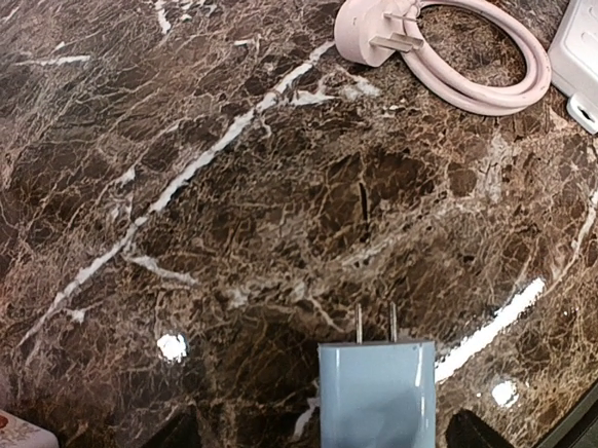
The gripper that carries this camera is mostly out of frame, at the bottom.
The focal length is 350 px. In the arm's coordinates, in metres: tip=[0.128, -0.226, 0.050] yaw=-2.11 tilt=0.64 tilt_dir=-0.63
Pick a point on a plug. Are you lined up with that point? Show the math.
Plug: at (368, 28)
Where the gripper would land if lowered vertically: (325, 419)
Gap right in the image ≈ 0.022 m
Gap up in the image ≈ 0.159 m
Image right, in the arm's axes = (cos(yaw), sin(yaw)) = (cos(-2.11), sin(-2.11)) = (-0.513, -0.858)
Image up, in the arm's axes = (-sin(yaw), cos(yaw)) = (0.858, -0.513)
Move = gap right · image right + gap up · image up = 0.022 · (-0.513, -0.858) + 0.159 · (0.858, -0.513) = (0.125, -0.100) m
Target = tip + move = (0.128, -0.226) + (0.125, -0.100) = (0.253, -0.326) m
Length of the move = √(0.125² + (-0.100)²) = 0.160 m
Lined up (within 0.02 m)? 0.160 ≥ 0.02, so no
